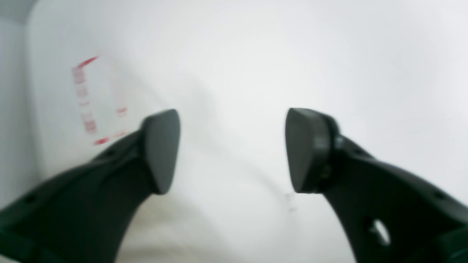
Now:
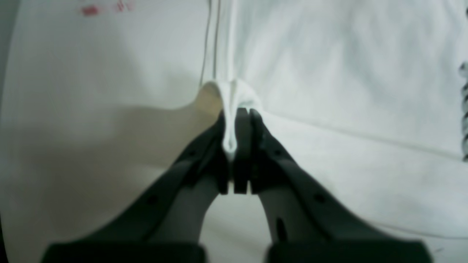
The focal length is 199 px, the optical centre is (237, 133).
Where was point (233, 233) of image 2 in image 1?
out of view
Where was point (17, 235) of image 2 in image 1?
out of view
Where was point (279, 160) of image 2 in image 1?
on the gripper
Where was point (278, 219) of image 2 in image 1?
on the gripper
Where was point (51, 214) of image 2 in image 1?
out of view
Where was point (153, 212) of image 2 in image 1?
on the gripper
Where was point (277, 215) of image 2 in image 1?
on the gripper
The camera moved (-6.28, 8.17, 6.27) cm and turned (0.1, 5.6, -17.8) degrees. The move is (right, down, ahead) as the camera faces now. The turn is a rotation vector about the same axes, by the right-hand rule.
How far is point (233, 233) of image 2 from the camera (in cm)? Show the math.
Same point in image 1: out of view, so can't triangulate
Depth by eye ≈ 20.0 cm
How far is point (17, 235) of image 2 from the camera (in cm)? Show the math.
Same point in image 1: out of view, so can't triangulate
Depth by eye ≈ 26.4 cm
